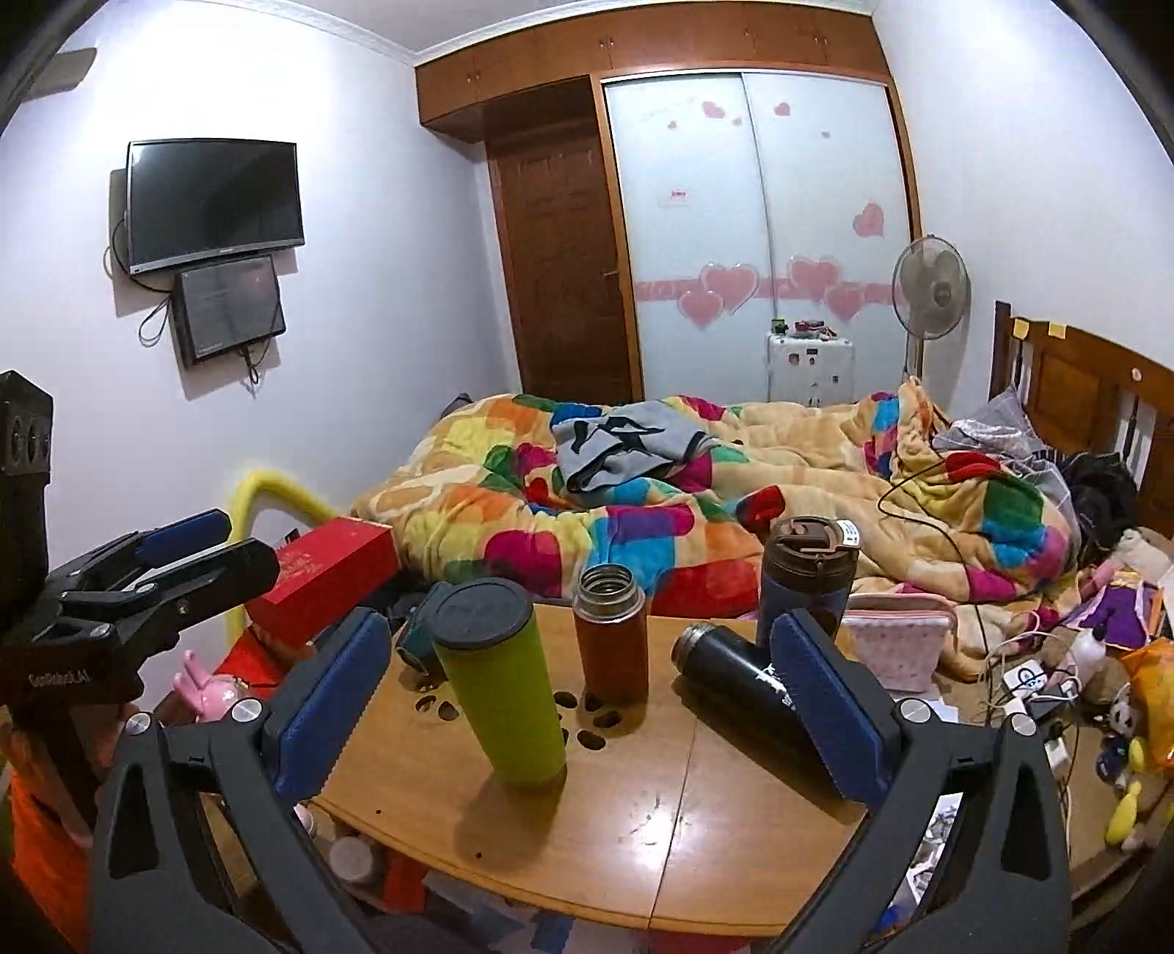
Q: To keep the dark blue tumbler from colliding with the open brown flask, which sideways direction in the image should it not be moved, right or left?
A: left
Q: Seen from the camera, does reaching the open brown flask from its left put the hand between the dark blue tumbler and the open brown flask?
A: no
